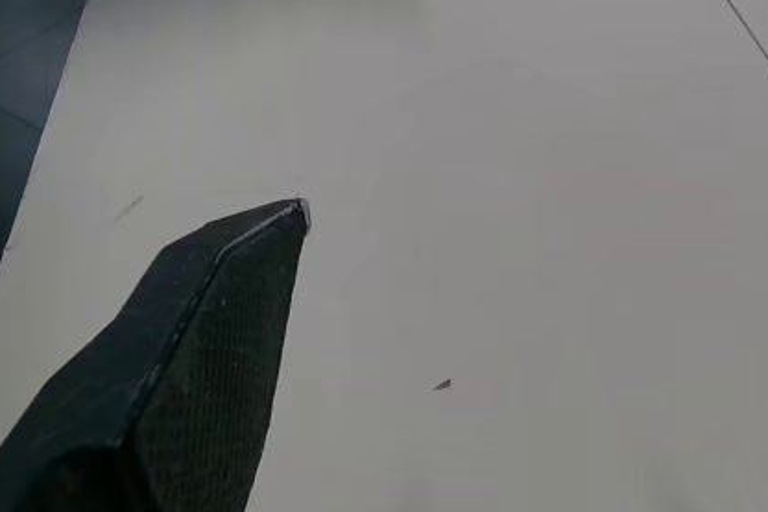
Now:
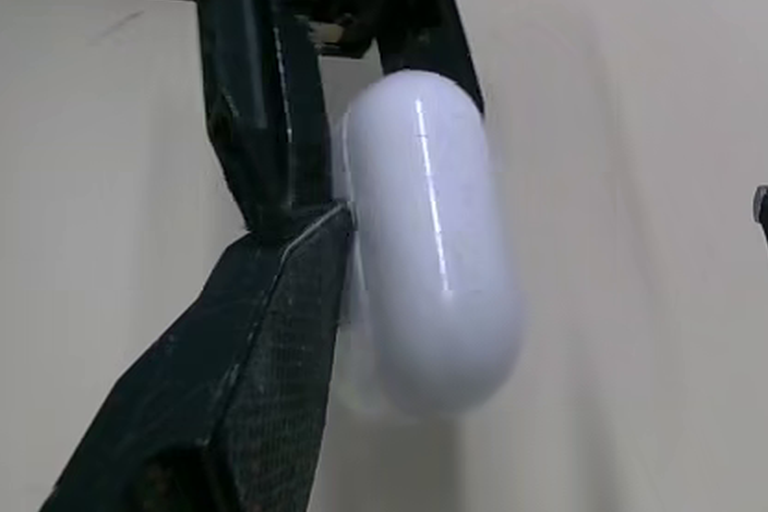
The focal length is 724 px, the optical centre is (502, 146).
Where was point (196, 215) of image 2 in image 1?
hidden
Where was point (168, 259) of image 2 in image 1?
hidden
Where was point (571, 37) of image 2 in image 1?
[487, 142]
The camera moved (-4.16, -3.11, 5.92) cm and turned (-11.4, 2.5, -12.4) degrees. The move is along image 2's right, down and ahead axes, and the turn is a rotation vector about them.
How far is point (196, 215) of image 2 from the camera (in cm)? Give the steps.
Match in image 1: hidden, so can't triangulate
Depth by eye ~ 20.3 cm
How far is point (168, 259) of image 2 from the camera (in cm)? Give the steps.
Match in image 1: hidden, so can't triangulate
Depth by eye ~ 19.5 cm
